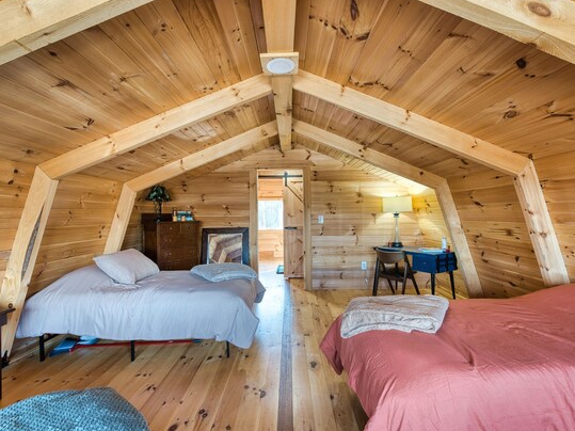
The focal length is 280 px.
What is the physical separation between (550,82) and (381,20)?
0.90 metres

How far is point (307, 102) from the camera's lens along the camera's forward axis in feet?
8.98

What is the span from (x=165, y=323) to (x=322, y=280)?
9.19 feet

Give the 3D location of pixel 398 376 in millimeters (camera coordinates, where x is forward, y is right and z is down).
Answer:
(1222, 493, 712)

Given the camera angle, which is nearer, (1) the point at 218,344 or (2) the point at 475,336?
(2) the point at 475,336

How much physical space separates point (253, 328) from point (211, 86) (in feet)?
6.51

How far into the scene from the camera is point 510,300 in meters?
2.15

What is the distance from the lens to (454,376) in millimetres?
1197

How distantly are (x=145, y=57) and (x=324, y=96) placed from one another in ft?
4.13

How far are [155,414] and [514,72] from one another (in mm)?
2865

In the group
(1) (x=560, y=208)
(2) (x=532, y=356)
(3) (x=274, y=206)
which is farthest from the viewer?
(3) (x=274, y=206)

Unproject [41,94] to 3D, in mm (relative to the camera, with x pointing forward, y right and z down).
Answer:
(1528, -1346, -662)

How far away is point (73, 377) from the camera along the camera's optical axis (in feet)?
7.26

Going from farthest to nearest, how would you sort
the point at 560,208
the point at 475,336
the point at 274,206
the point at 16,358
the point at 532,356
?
the point at 274,206 > the point at 16,358 > the point at 560,208 > the point at 475,336 > the point at 532,356

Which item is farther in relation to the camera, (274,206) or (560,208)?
(274,206)

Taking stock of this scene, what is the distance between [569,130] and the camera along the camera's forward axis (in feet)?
5.19

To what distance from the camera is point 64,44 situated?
131cm

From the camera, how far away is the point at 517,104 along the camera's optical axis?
5.17 ft

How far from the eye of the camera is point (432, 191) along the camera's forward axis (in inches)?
147

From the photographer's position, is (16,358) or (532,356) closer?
(532,356)

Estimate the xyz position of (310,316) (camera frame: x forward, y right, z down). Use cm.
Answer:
(348, 30, 127)

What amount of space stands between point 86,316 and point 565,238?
379cm

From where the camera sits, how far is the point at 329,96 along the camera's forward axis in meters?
2.19
